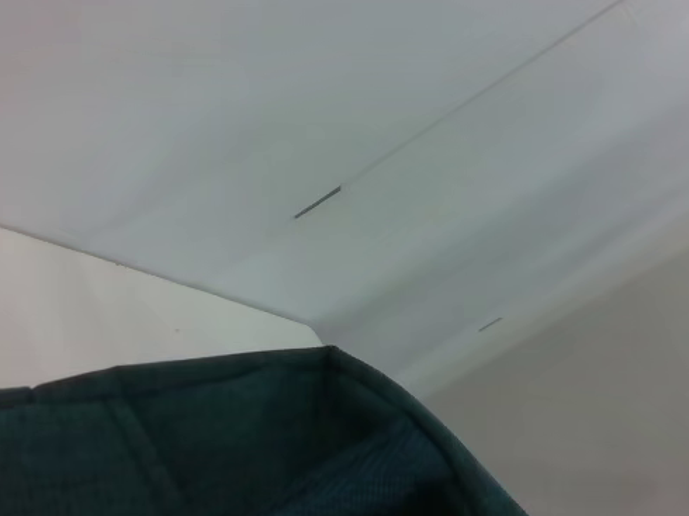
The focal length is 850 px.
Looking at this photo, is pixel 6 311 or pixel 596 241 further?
pixel 596 241

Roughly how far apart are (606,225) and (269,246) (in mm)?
569

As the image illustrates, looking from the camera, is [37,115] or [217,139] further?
[217,139]

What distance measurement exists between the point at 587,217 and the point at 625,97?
0.951ft

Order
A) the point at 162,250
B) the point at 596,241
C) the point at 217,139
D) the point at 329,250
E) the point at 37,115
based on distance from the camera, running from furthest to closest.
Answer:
the point at 596,241 > the point at 329,250 > the point at 162,250 > the point at 217,139 > the point at 37,115

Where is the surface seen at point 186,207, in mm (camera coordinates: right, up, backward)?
(-102, 33, -555)

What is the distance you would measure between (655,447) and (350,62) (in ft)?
3.70

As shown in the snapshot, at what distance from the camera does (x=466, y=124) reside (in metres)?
0.64

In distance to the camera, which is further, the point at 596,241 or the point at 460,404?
the point at 460,404

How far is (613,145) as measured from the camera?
2.741 feet

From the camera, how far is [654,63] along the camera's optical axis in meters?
0.70

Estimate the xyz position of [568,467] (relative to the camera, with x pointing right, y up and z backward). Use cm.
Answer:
(37.7, -35.3, -144.2)

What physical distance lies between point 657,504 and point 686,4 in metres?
1.00

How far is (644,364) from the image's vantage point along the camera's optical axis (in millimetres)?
1430

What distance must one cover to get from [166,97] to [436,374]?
3.405 feet

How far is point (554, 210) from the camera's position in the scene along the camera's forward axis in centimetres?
93.3

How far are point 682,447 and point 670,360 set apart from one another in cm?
14.2

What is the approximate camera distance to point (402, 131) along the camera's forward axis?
603 mm

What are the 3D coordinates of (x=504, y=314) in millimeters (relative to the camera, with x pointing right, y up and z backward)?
(235, -83, -1259)

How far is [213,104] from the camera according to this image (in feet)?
1.54

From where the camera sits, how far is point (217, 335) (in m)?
0.67

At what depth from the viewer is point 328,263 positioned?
765mm

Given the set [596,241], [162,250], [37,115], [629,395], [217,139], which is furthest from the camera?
[629,395]
